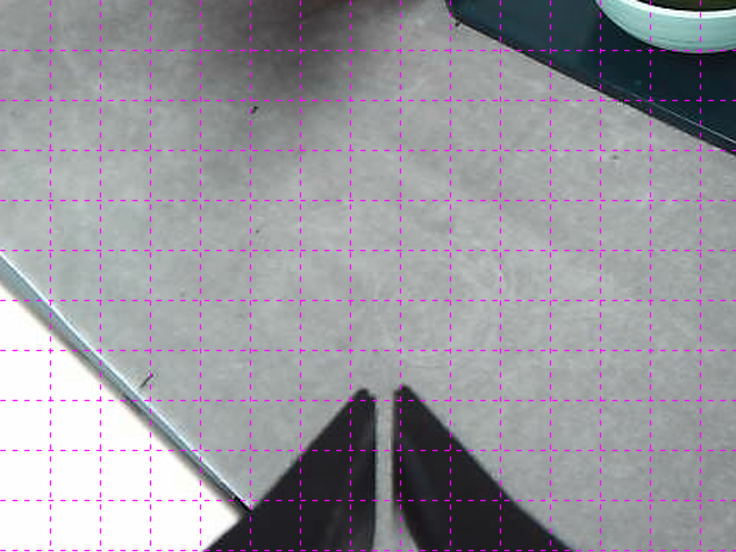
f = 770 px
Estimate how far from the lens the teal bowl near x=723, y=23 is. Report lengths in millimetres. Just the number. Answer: 302
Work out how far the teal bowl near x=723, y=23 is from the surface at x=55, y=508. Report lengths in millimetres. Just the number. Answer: 361
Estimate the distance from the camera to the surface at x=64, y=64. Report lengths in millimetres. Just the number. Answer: 491
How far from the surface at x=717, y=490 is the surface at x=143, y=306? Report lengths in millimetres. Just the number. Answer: 276
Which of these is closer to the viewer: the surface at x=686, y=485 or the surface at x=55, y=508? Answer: surface at x=686, y=485
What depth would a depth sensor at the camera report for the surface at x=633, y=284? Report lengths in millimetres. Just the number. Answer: 331
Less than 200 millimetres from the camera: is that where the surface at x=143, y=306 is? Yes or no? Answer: no
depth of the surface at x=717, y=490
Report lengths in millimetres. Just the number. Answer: 294
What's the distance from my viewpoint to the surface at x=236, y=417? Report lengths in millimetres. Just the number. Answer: 364
